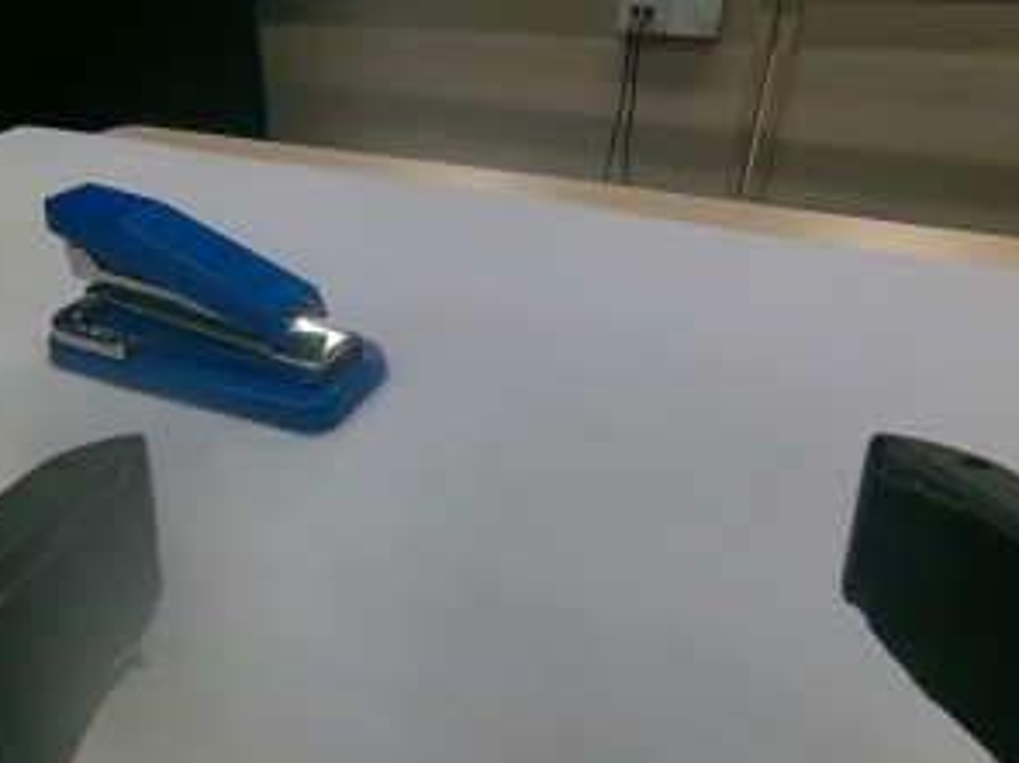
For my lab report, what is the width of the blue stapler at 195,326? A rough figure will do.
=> 6 cm
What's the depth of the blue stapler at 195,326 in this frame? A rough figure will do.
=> 27 cm
